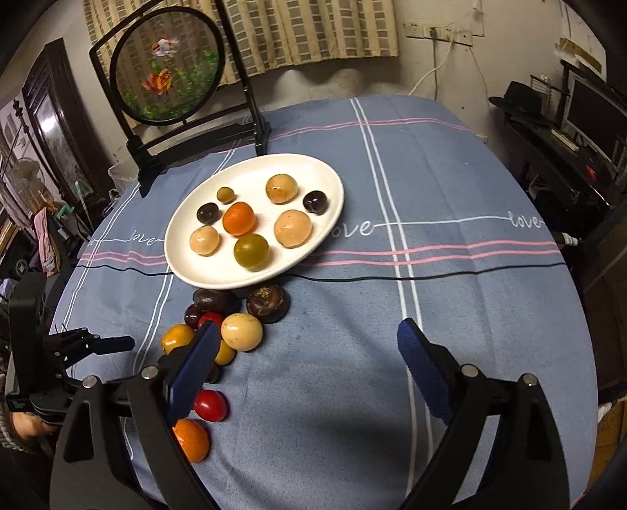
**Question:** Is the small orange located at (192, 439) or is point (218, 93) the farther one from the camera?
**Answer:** Point (218, 93) lies farther out.

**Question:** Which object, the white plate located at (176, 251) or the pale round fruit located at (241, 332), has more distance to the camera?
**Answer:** The white plate is farther.

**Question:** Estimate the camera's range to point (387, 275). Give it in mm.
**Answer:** I'd say 234 millimeters.

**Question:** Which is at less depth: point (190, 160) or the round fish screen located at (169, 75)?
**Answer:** The nearer one is the round fish screen located at (169, 75).

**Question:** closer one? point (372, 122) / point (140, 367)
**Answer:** Point (140, 367), by the look of it.

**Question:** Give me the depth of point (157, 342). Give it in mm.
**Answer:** That's 242 millimeters.

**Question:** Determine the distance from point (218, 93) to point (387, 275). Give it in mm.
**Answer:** About 1183 millimeters, straight-line.

